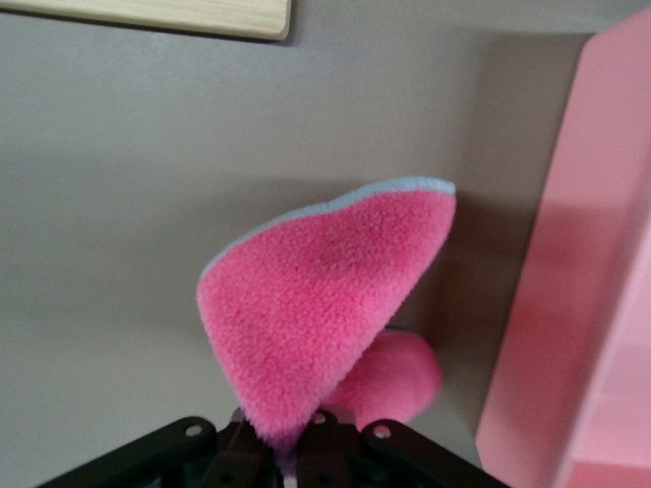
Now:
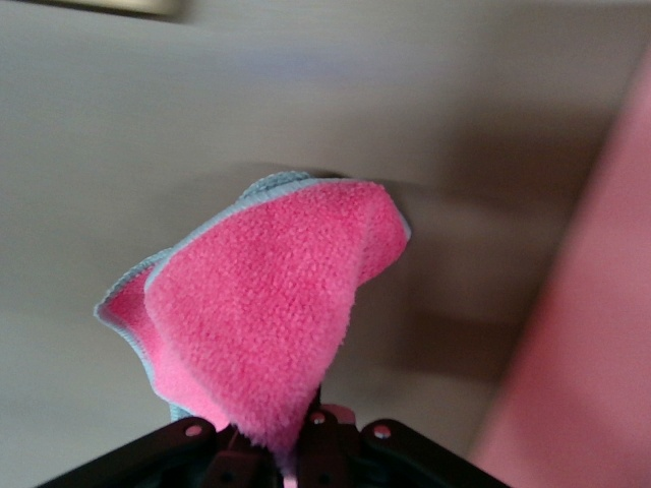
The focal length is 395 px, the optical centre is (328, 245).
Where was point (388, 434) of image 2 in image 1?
on the gripper
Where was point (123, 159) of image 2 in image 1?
[236, 141]
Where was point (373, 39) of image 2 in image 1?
[415, 55]
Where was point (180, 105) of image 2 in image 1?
[284, 101]
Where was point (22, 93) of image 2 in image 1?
[167, 96]
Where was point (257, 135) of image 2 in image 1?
[337, 120]
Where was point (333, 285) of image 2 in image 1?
moved
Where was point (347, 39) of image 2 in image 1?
[398, 56]
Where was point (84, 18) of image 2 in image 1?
[223, 45]
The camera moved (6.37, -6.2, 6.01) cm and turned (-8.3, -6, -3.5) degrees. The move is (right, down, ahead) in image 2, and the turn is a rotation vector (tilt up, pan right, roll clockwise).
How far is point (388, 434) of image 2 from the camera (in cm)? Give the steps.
Same point in image 1: it moves with the camera, so can't triangulate
Depth by eye ≈ 10.7 cm
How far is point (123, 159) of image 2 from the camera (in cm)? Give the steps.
Same point in image 1: (236, 141)
Lens distortion: small
Without the rotation = (236, 141) rotated by (8.3, 6, 3.5) degrees = (284, 75)
Disparity in x = 284 − 123 = 161 px
Pixels from centre = 284 − 328 = -44 px
Depth = (focal length × move right − pixels from centre × move ahead) ÷ disparity = (395 × 6.37 − (-44) × 6.01) ÷ 161 = (2516.15 − (-264.44)) ÷ 161 = 2780.59 ÷ 161 = 17.3 cm
